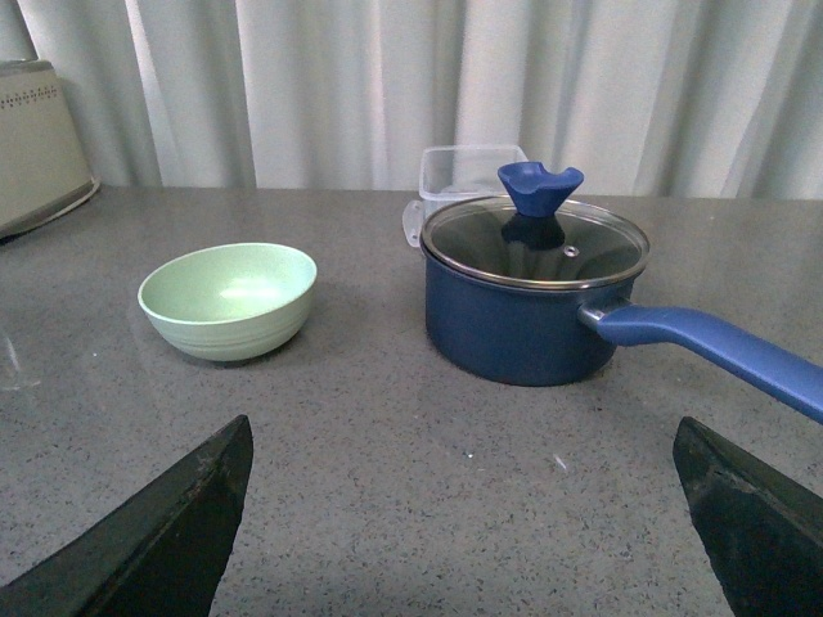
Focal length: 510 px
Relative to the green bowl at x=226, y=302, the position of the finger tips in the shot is lower.
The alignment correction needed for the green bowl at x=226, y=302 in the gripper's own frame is 17 cm left and 15 cm down.
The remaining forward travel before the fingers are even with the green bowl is 32 cm.
